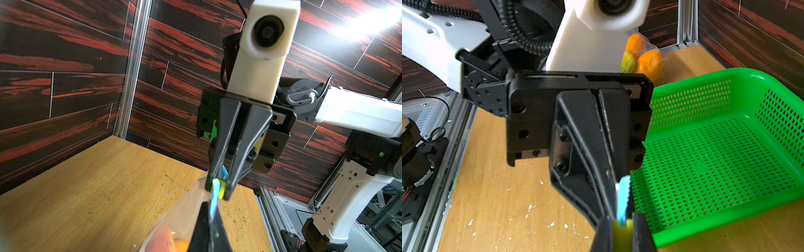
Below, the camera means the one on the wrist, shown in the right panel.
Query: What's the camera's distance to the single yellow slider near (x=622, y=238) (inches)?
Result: 3.6 in
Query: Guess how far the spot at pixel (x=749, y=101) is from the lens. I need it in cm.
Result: 51.3 cm
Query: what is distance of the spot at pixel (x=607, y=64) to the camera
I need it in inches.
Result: 6.5 in
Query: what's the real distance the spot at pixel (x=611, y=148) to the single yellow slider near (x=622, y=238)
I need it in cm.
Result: 4.6 cm
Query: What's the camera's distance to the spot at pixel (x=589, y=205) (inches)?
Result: 5.7 in
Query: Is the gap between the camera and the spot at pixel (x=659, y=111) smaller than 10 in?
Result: No
